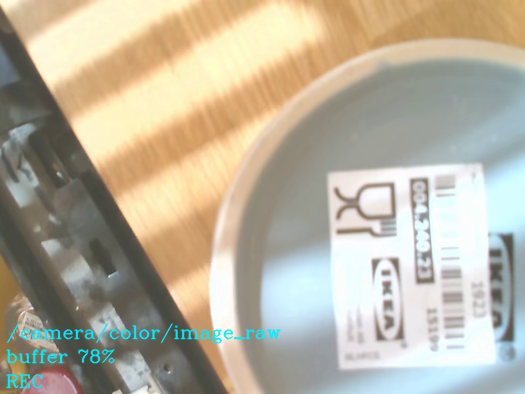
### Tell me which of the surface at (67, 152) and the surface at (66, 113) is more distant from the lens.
surface at (67, 152)

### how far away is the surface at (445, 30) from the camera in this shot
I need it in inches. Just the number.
6.3

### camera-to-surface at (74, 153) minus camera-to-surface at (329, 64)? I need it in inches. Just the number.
3.7

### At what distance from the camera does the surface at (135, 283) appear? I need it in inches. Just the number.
9.9

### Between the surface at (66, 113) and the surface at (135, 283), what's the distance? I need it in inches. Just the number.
4.2

